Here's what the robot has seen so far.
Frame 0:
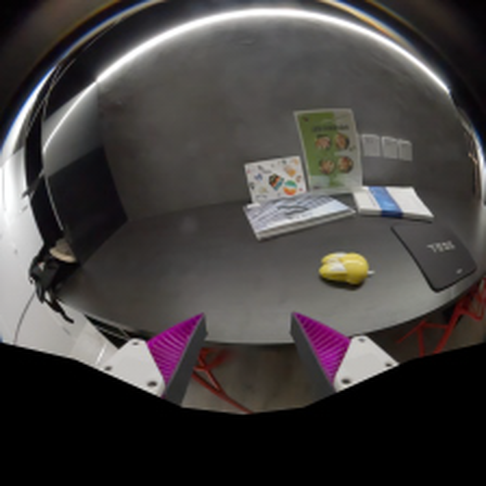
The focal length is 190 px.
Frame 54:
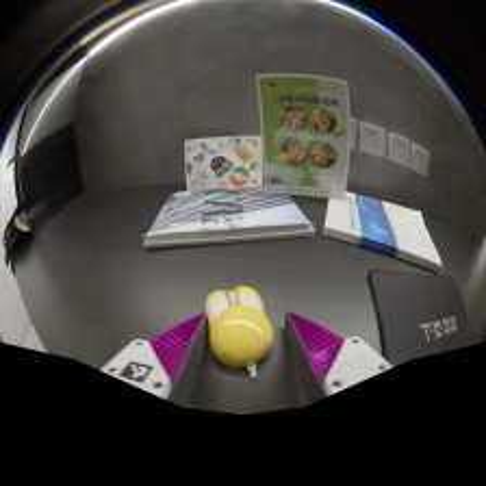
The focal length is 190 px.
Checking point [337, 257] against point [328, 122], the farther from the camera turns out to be point [328, 122].
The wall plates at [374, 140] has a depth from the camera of 0.370m.
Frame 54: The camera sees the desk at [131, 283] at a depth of 0.243m.
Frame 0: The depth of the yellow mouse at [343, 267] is 0.298m.
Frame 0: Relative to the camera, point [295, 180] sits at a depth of 0.669m.
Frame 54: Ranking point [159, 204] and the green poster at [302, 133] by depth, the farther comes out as point [159, 204].
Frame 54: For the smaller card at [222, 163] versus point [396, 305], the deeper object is the smaller card at [222, 163].
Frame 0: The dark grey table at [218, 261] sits 0.438m from the camera.
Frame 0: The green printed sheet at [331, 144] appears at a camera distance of 0.535m.
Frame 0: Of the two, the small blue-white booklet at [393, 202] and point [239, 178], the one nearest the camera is the small blue-white booklet at [393, 202].
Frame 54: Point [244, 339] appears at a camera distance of 0.133m.
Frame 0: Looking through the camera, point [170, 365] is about 0.081m away.
